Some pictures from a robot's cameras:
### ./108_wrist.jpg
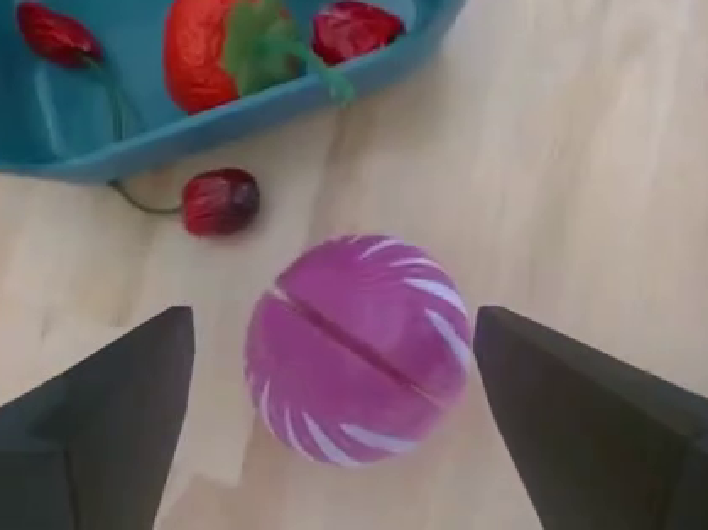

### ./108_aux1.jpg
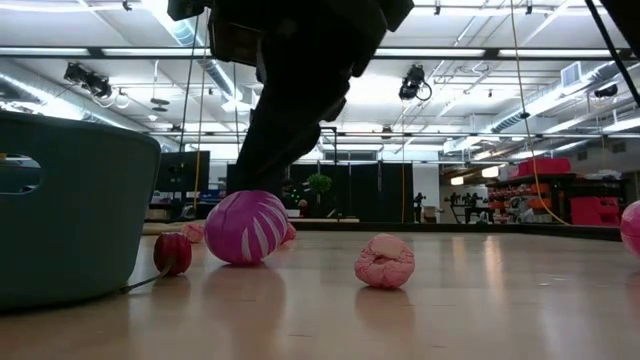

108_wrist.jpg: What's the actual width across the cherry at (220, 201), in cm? 2.2 cm
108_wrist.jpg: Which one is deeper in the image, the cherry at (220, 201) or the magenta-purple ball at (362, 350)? The cherry
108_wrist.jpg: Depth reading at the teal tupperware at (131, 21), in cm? 18.2 cm
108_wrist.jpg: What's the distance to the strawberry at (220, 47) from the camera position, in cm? 14.6 cm
